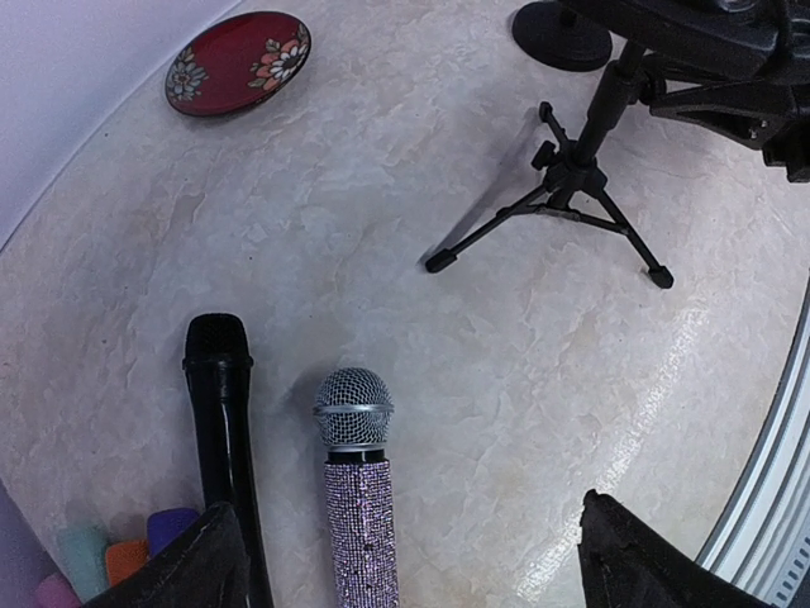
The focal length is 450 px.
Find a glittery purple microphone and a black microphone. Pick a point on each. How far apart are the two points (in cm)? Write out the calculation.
Glittery purple microphone: pixel (352, 405), depth ≈ 25.2 cm
Black microphone: pixel (218, 361), depth ≈ 26.7 cm
Gap across the image ≈ 9.1 cm
Depth gap = 26.7 − 25.2 = 1.5 cm
Straight-line distance = √(gap across the image² + depth gap²) = √(9.1² + 1.5²) = 9.2 cm
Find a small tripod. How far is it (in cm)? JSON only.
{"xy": [572, 171], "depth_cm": 27.1}
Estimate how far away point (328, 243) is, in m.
0.338
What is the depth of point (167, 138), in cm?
38.0
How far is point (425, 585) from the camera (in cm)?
26.3
